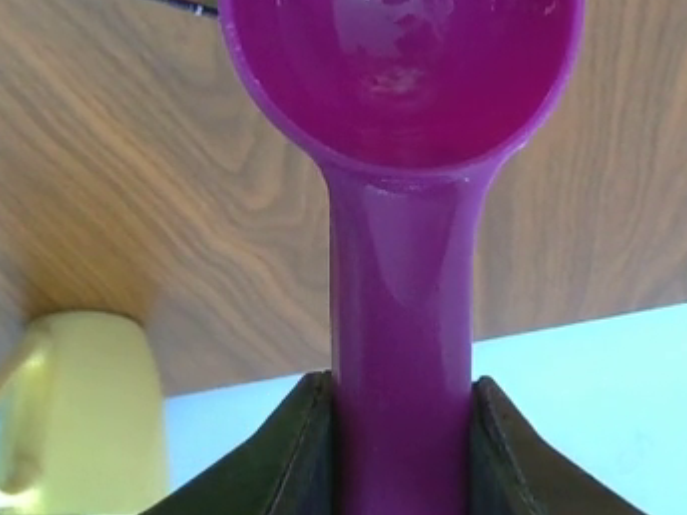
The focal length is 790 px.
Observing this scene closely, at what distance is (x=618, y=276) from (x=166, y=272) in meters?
0.247

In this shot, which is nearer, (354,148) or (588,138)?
(354,148)

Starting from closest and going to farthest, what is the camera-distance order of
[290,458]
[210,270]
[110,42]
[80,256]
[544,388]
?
1. [290,458]
2. [110,42]
3. [80,256]
4. [210,270]
5. [544,388]

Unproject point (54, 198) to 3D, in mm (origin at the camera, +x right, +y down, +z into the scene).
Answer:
(-109, -22, 308)

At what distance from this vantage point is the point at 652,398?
1.708ft

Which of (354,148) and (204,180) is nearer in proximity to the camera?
(354,148)

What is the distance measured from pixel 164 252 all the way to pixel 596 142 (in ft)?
0.626

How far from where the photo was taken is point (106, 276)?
365 mm

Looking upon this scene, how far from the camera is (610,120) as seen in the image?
305 mm

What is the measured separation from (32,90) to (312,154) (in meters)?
0.177

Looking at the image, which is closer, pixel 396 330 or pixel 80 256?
pixel 396 330

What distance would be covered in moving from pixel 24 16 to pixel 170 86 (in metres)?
0.048

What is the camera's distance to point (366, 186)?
11.0 cm

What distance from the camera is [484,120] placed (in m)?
0.111

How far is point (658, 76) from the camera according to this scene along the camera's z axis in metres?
0.285

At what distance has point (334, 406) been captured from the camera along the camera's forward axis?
120mm

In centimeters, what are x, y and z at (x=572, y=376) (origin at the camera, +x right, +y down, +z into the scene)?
(16.0, 8.3, 53.6)

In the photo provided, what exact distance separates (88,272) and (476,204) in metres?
0.282

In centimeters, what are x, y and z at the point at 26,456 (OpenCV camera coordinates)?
(-13.3, 8.4, 33.9)

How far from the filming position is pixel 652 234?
398 mm

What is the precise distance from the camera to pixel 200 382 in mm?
498

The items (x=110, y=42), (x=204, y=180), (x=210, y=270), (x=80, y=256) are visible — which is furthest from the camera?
(x=210, y=270)
